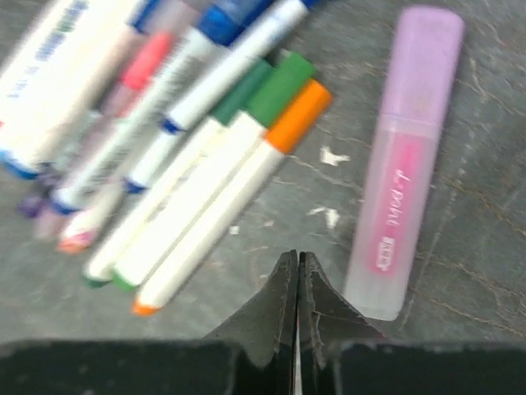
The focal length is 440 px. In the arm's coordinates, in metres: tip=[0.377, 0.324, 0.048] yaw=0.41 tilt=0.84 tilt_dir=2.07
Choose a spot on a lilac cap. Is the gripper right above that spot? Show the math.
Lilac cap: pixel (431, 27)
Spot straight below the gripper: (308, 245)
Offset right in the picture: about 0.046 m
Offset up in the picture: about 0.081 m
Picture right, in the arm's axes = (cos(yaw), sin(yaw)) = (cos(0.41), sin(0.41)) = (0.917, 0.399)
Picture up, in the arm's axes = (-sin(yaw), cos(yaw)) = (-0.399, 0.917)
Move = offset right * picture right + offset up * picture up = 0.046 * (0.917, 0.399) + 0.081 * (-0.399, 0.917) = (0.010, 0.093) m
Target = tip + move = (0.377, 0.324) + (0.010, 0.093) = (0.387, 0.417) m
Length of the move = sqrt(0.010^2 + 0.093^2) = 0.094 m
Lined up (within 0.02 m)? 0.094 >= 0.02, so no
